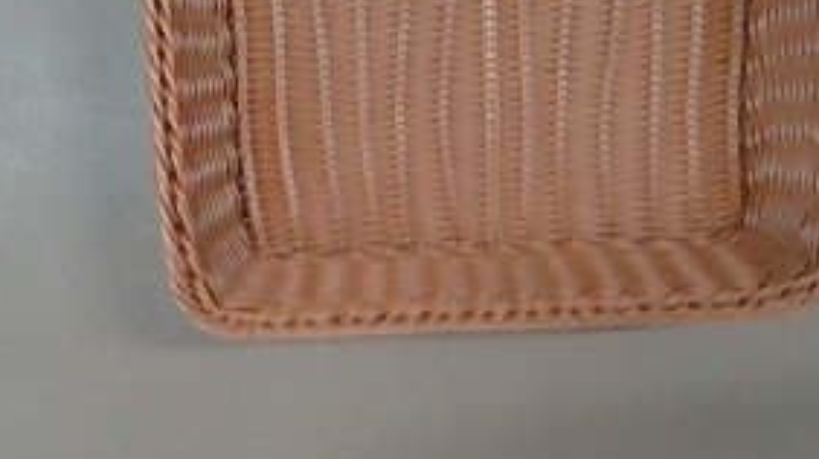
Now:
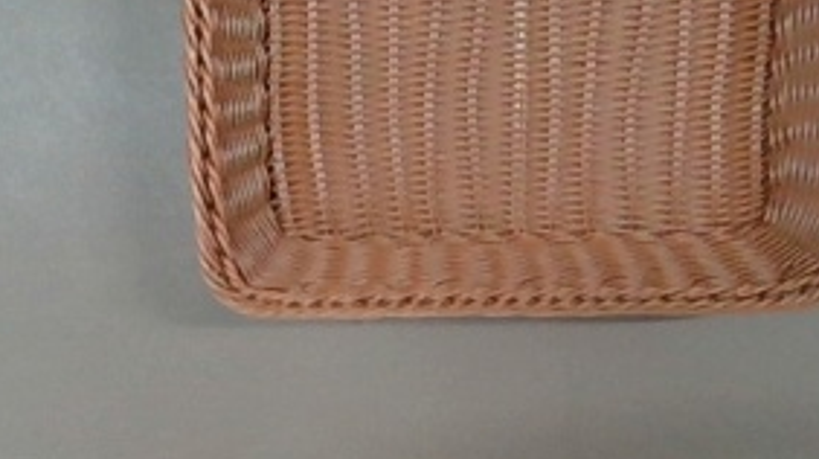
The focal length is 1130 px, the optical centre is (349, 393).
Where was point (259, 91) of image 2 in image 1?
[227, 109]
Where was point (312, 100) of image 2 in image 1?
[281, 116]
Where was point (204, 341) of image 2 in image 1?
[181, 362]
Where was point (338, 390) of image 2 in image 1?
[317, 408]
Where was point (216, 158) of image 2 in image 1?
[183, 179]
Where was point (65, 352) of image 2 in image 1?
[41, 378]
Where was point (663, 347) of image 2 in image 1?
[646, 355]
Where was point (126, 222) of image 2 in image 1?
[98, 244]
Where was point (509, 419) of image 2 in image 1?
[492, 432]
